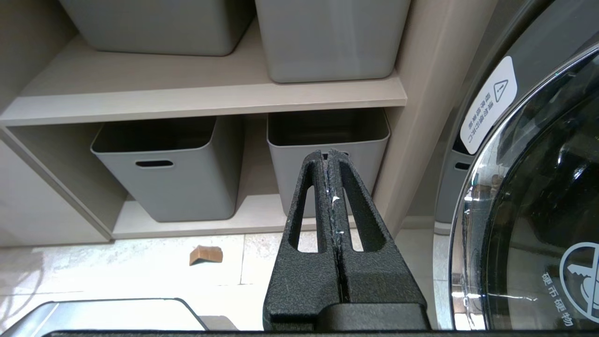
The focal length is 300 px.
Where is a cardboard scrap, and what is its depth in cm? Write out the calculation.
Location: (204, 254)
Edges: (189, 256), (222, 252)
Span in the image = √((222 - 189)² + (256 - 252)²) = 33 px
Physical span ≈ 8.6 cm
Depth = focal length · physical span / span in the image = 300 · 8.6 / 33 = 78.2 cm
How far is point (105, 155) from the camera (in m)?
0.618
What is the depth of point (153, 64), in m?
0.619
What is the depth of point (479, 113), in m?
0.298
